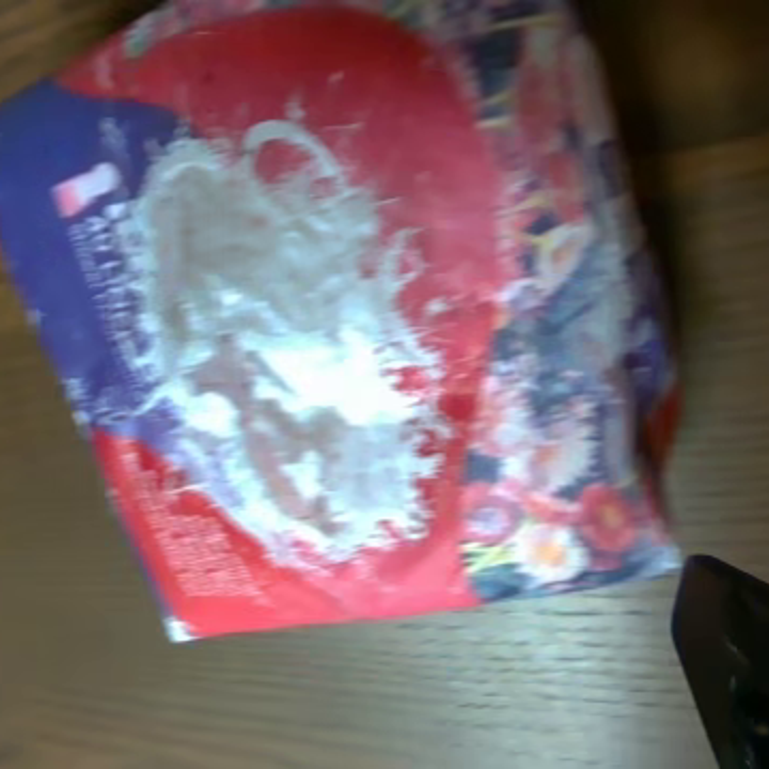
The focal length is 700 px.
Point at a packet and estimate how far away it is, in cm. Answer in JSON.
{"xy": [306, 199], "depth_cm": 11.8}
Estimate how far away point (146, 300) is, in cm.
13.6
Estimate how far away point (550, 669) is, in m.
0.20
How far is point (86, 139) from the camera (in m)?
0.13
